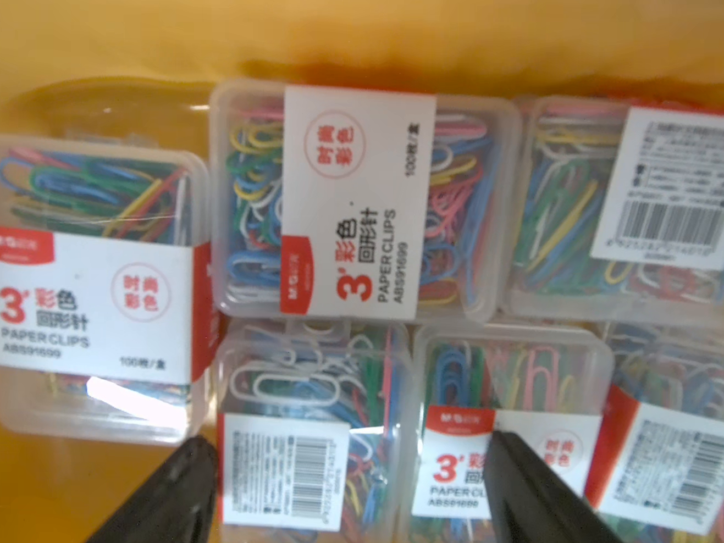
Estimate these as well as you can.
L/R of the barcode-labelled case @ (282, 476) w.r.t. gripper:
left
